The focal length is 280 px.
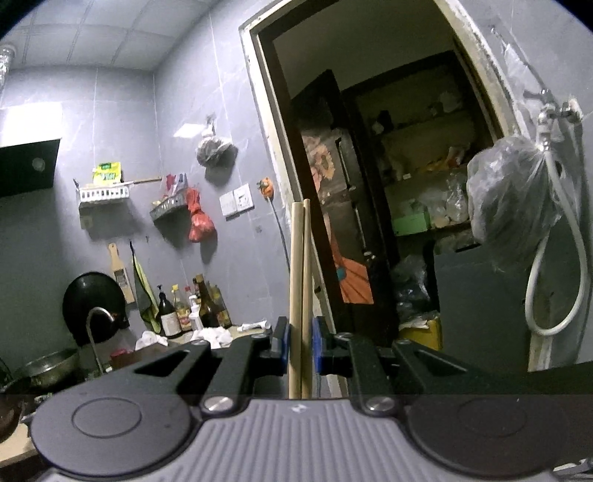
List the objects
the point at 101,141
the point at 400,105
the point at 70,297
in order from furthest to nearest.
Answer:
the point at 400,105
the point at 101,141
the point at 70,297

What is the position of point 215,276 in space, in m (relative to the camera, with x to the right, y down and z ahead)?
(-0.382, 0.069, 1.206)

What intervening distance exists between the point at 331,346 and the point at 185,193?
1.227m

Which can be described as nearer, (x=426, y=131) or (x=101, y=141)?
(x=101, y=141)

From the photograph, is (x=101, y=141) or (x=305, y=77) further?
(x=305, y=77)

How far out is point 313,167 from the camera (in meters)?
1.732

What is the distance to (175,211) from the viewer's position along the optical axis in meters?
1.235

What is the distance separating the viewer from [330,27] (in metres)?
1.330

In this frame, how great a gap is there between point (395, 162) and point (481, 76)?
1.380m

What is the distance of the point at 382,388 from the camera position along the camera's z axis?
0.207 feet

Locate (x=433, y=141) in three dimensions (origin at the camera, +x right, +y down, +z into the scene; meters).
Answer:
(0.926, -0.837, 1.633)

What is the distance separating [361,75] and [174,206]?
1.622 meters

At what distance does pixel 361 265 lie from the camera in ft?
5.486

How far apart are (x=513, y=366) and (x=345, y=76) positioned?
6.898ft

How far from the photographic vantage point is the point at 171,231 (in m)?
1.322

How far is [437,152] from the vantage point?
5.394 ft

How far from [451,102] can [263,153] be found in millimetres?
1461

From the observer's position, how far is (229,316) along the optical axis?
1.212 metres

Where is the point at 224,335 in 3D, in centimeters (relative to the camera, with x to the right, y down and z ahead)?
(-28.9, 28.1, 99.5)

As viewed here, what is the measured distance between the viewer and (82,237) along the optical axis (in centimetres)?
96.9

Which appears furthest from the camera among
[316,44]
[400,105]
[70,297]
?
[400,105]

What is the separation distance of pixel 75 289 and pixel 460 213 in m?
2.251

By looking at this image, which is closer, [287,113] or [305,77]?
[287,113]
